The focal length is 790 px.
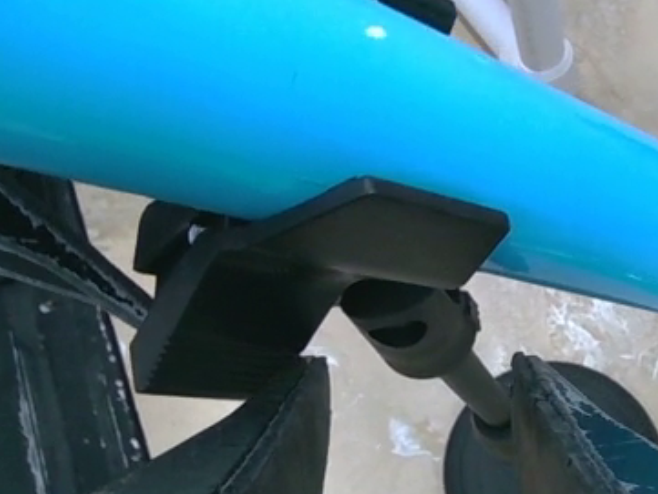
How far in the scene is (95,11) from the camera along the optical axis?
76 millimetres

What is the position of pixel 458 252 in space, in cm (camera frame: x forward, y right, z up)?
(10.8, 1.8, -0.1)

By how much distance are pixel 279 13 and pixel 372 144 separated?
0.019 m

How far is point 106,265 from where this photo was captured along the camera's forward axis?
17.4cm

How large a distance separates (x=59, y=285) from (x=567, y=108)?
0.131m

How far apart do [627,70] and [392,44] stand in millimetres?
412

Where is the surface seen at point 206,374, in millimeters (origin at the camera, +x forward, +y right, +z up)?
(135, -20, -21)

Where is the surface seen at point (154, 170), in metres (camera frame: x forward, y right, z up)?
(0.089, -0.019, 0.008)

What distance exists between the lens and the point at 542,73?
42.7cm

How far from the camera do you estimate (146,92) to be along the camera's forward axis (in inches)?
3.22

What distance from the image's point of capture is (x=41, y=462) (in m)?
0.497

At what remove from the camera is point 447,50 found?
0.104 m

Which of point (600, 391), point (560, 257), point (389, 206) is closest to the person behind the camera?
point (389, 206)

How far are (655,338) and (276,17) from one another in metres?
0.364

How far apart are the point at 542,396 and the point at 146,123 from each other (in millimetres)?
67

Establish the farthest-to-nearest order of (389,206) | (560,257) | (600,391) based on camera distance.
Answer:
1. (600,391)
2. (560,257)
3. (389,206)

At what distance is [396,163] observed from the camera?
0.098 metres

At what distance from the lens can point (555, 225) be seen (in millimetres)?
115

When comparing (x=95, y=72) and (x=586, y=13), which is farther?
(x=586, y=13)

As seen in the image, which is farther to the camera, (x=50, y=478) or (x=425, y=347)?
(x=50, y=478)

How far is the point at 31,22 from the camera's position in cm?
7.4

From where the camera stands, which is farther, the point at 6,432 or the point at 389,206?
the point at 6,432

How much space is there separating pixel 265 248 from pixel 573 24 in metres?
0.438
